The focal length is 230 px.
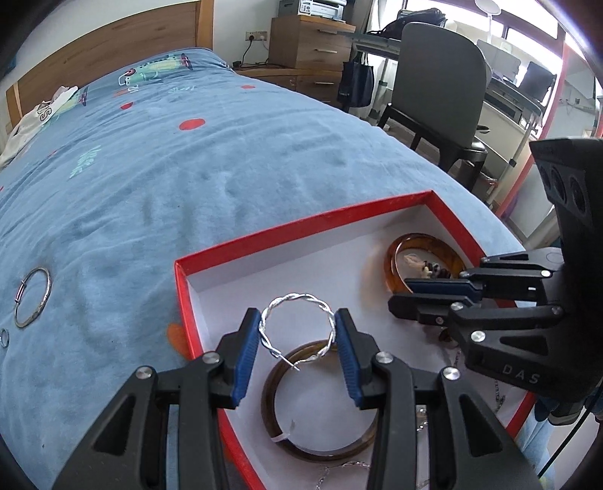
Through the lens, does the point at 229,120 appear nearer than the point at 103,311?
No

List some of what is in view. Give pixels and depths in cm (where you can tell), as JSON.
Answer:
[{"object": "red box", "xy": [302, 226], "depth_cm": 13.7}, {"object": "twisted silver bangle", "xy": [298, 324]}]

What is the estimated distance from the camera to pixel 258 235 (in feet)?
0.418

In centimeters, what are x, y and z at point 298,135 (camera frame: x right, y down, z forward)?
(0.0, -15.3, 27.4)

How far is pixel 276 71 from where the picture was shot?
112.7 centimetres

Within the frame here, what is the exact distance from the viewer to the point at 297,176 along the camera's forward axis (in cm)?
21.8

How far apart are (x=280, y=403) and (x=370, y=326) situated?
73mm

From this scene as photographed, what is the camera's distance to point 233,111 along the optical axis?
34.0 cm

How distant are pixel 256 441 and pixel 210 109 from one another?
476 millimetres

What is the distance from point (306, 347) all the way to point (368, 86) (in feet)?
5.606

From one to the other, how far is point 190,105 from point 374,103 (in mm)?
1578

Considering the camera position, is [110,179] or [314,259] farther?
[110,179]

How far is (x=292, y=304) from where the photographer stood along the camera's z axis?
142 mm

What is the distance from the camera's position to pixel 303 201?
19.8cm

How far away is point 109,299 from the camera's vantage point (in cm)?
12.1

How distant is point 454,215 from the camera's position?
0.517 feet

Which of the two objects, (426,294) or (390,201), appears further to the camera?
(390,201)

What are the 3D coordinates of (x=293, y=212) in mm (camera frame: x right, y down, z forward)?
(-4, -34, 189)
